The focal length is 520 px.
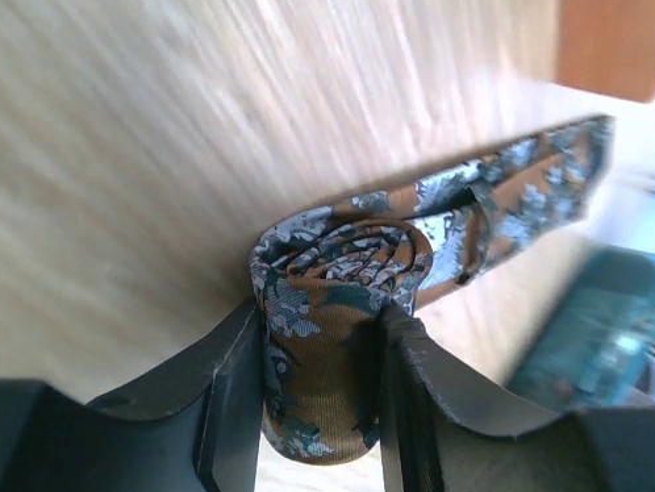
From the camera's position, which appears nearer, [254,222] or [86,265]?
[86,265]

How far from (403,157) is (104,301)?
0.114 metres

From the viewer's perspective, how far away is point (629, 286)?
48.7 cm

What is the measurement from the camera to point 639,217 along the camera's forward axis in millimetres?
712

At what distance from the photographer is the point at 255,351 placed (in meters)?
0.118

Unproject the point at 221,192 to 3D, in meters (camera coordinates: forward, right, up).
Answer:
(0.129, -0.026, 0.013)

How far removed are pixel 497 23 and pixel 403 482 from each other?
0.580 feet

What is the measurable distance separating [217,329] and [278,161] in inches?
1.98

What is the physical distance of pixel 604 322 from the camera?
1.524ft

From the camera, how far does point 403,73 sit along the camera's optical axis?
0.166 m

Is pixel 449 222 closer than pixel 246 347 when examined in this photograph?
No

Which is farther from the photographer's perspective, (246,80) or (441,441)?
(246,80)

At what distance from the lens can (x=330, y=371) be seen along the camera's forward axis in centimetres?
12.6

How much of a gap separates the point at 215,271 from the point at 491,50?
0.472 feet

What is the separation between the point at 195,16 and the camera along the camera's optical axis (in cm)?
10.5

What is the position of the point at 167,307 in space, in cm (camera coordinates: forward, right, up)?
(13.0, -4.0, -1.5)

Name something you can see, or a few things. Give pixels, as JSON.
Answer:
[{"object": "small coil", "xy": [328, 272]}]

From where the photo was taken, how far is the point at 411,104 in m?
0.177
